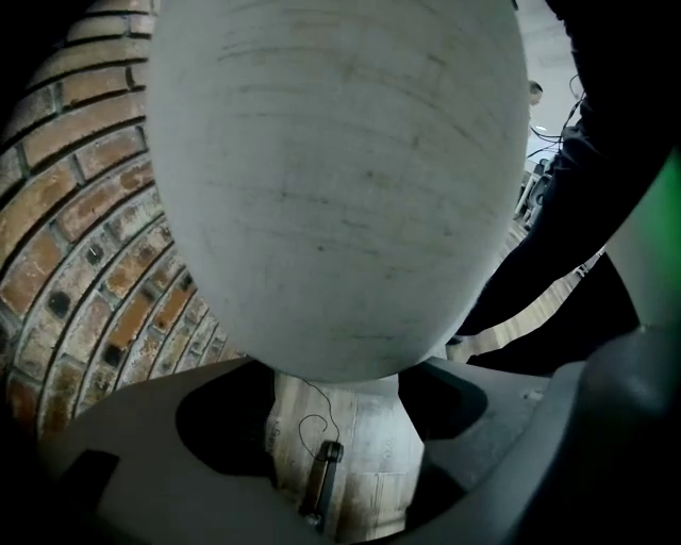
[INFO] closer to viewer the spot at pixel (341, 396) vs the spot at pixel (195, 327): The spot at pixel (195, 327).
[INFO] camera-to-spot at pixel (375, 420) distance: 17 inches.
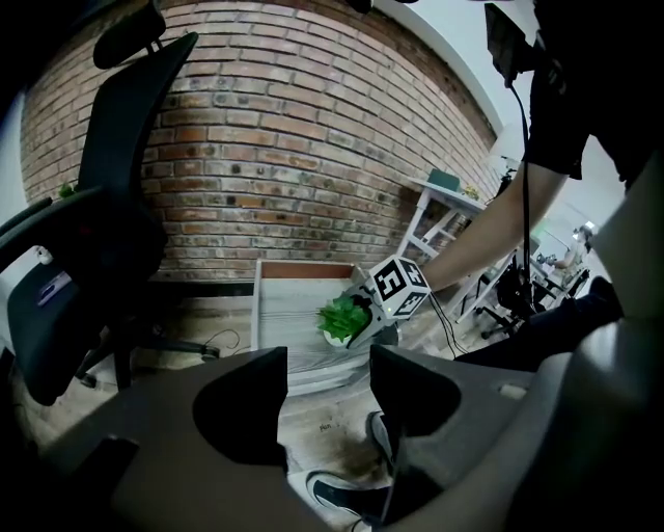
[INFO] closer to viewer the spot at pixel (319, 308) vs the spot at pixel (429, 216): The spot at pixel (319, 308).
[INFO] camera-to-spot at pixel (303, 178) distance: 22 inches.
